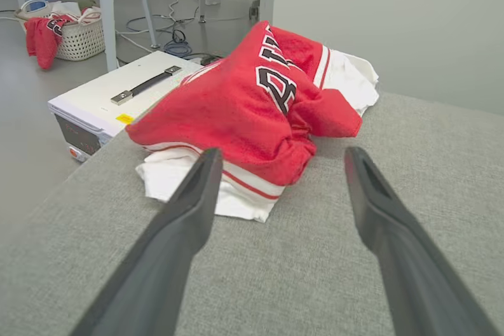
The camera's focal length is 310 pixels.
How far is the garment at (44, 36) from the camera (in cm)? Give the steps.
Actual span ≈ 13.5 cm
Opposite edges: (25, 28), (59, 43)
Span in pixels = √((59 − 25)² + (43 − 28)²) = 37 px
Distance from the camera = focal length × actual span ÷ span in pixels = 310 × 13.5 ÷ 37 = 113.1 cm
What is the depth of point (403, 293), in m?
0.062
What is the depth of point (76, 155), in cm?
77.6
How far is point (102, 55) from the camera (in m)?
1.227
